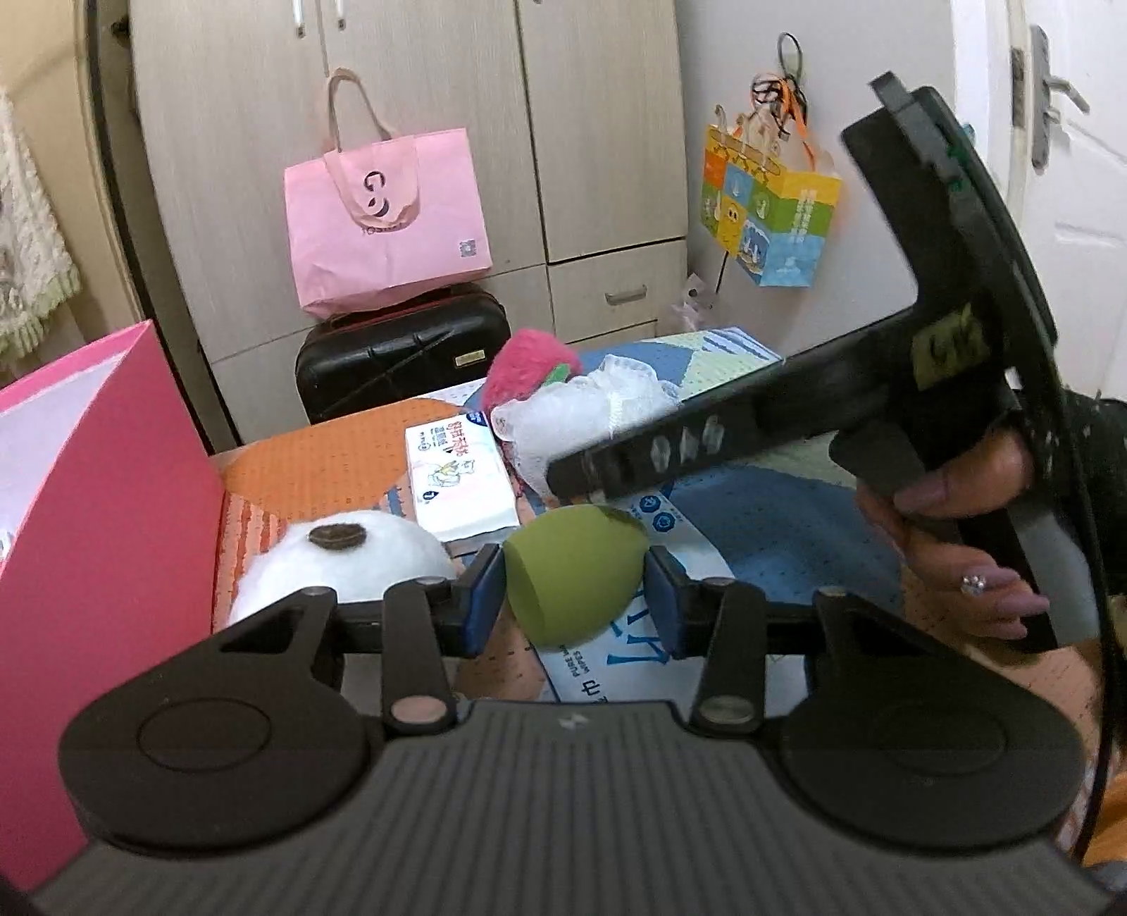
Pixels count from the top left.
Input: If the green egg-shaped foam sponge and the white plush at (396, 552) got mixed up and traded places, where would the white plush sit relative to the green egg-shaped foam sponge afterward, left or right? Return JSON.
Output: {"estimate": "right"}
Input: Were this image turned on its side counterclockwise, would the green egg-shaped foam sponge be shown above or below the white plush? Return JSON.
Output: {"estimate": "above"}
